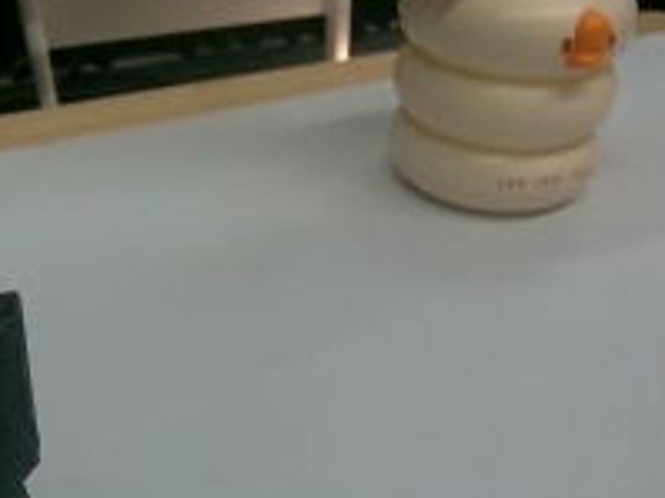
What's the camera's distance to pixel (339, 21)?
Roughly 1890 millimeters from the viewpoint.
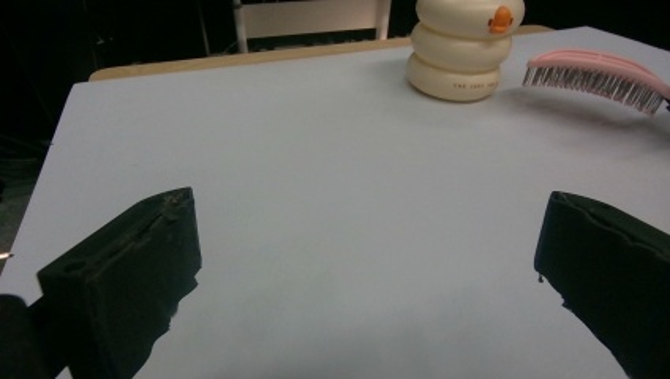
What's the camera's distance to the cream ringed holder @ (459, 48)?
Roughly 327 millimeters from the viewpoint.
